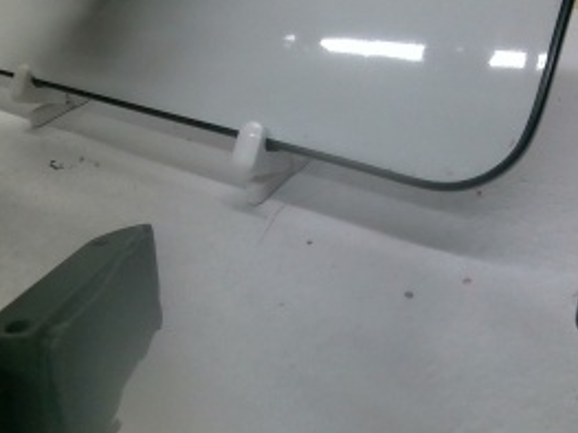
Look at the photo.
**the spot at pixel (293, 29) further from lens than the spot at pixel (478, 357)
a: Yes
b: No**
a

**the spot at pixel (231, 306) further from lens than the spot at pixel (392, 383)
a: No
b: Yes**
b

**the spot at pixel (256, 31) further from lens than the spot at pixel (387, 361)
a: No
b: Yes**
b

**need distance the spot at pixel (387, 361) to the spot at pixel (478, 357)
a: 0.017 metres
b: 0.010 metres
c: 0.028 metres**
c

